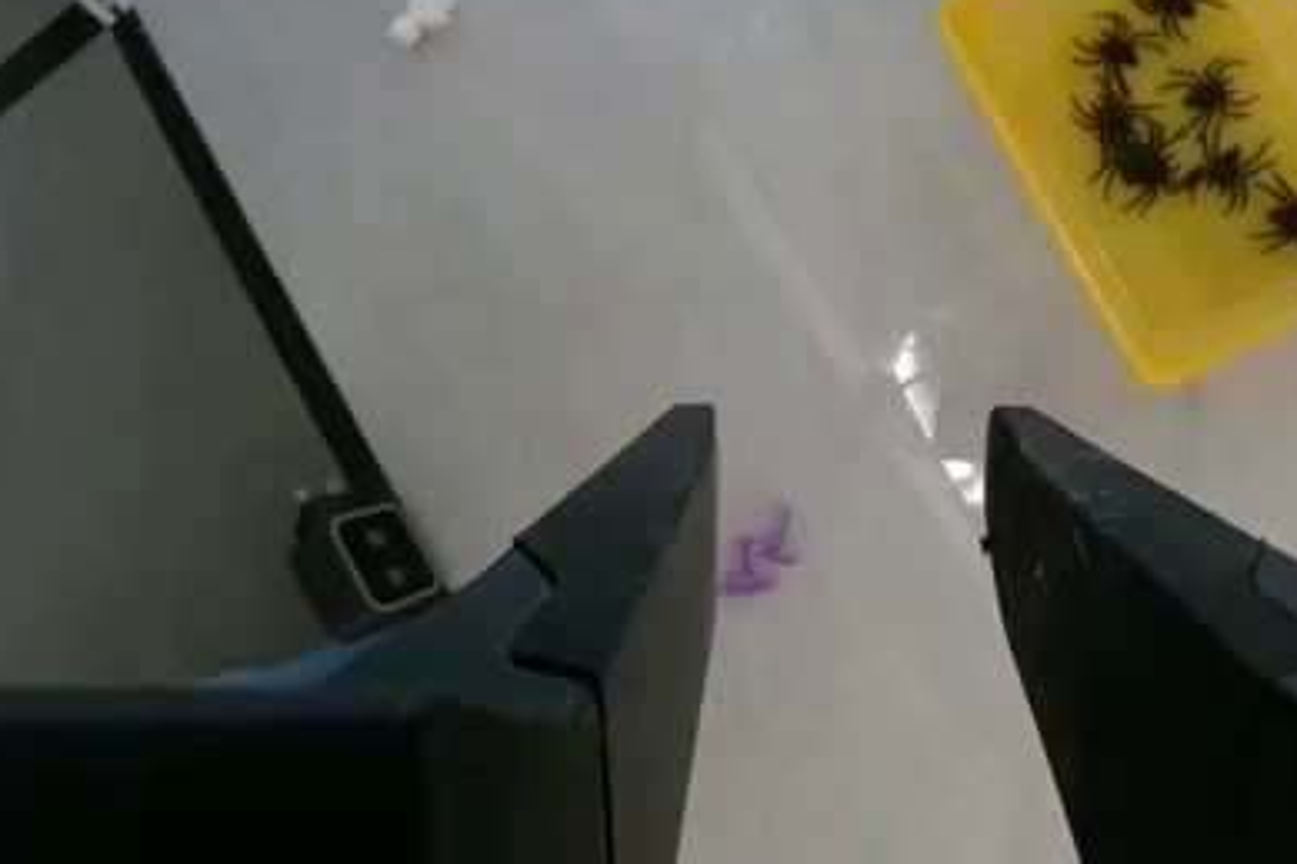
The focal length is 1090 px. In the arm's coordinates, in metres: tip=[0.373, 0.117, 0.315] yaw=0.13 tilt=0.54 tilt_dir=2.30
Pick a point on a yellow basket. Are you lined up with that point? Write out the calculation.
Yellow basket: at (1191, 291)
Where the gripper would land: (1075, 397)
Gap right in the picture ≈ 0.042 m
Gap up in the picture ≈ 0.038 m
Picture right, in the arm's axes = (cos(yaw), sin(yaw)) = (cos(0.13), sin(0.13)) = (0.992, 0.130)
Picture up, in the arm's axes = (-sin(yaw), cos(yaw)) = (-0.130, 0.992)
Move = gap right * picture right + gap up * picture up = 0.042 * (0.992, 0.130) + 0.038 * (-0.130, 0.992) = (0.037, 0.043) m
Target = tip + move = (0.373, 0.117) + (0.037, 0.043) = (0.410, 0.160) m
Distance to move = sqrt(0.037^2 + 0.043^2) = 0.057 m
Lined up (within 0.02 m)? 0.057 >= 0.02, so no
